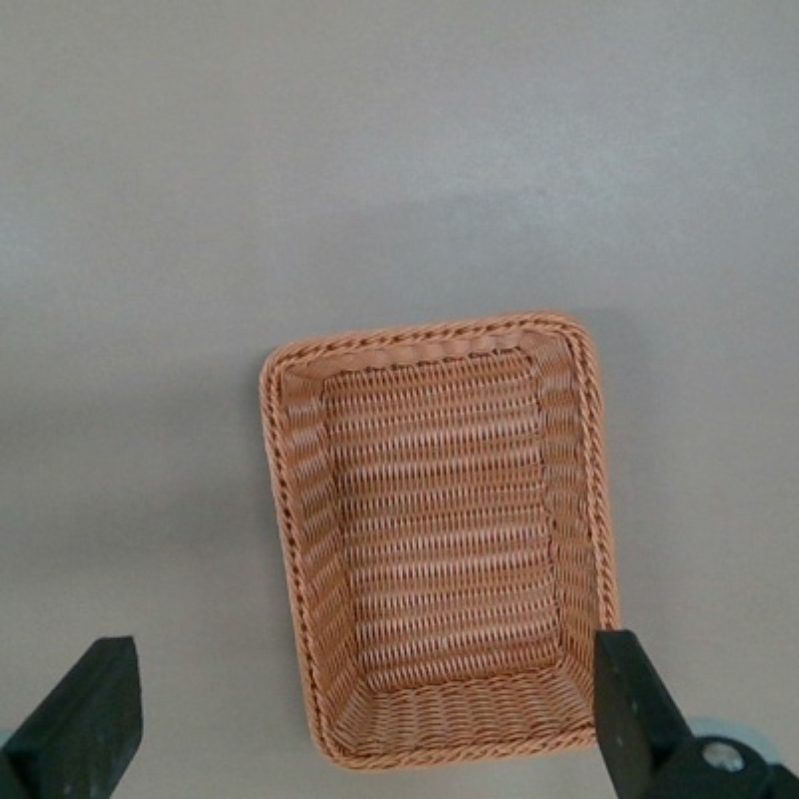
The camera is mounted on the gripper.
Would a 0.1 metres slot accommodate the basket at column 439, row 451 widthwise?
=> No.
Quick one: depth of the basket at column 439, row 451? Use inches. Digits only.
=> 24.4
